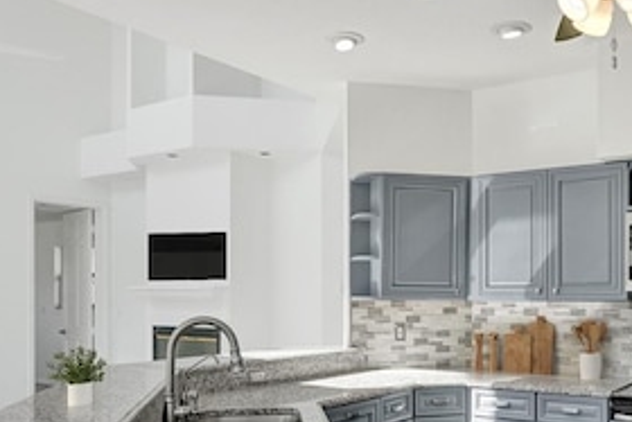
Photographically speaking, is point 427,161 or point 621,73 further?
point 427,161

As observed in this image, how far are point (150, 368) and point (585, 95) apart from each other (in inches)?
116

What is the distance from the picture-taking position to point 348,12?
3.62 meters

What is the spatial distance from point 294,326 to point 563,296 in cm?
347

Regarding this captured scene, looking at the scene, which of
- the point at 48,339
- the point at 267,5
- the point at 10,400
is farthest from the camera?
the point at 48,339

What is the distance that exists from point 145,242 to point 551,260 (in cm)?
535

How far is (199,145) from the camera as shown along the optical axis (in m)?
7.07

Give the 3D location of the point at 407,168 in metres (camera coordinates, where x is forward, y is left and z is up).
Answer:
(4.70, -0.59, 0.26)

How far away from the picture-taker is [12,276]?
788 centimetres

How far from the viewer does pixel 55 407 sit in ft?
8.53

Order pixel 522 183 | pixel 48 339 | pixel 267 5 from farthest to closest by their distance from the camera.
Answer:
pixel 48 339 > pixel 522 183 > pixel 267 5

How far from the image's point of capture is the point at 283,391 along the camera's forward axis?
3756 mm

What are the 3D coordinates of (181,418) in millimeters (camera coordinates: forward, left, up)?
(2815, 495, -783)

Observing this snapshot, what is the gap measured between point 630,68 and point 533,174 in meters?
0.81

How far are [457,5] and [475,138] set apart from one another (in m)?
1.49

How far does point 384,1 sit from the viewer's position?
11.4 feet

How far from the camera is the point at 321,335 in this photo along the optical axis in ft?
22.6

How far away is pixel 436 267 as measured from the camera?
455 cm

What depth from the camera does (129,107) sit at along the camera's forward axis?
7932 mm

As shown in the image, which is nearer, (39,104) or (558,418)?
(558,418)

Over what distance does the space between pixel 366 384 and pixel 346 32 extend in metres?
1.83

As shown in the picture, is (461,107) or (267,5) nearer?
(267,5)

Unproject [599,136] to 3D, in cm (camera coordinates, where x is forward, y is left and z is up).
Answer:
(390, -152, 40)
